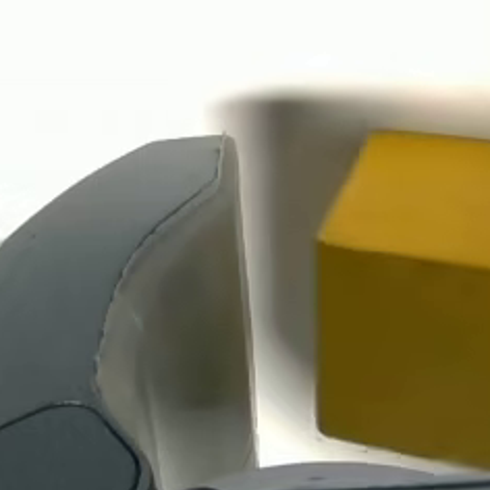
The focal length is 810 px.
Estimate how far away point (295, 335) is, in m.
0.183
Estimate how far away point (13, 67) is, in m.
0.173
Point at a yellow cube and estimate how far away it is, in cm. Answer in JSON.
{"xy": [464, 250], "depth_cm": 10.9}
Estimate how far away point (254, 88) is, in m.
0.154
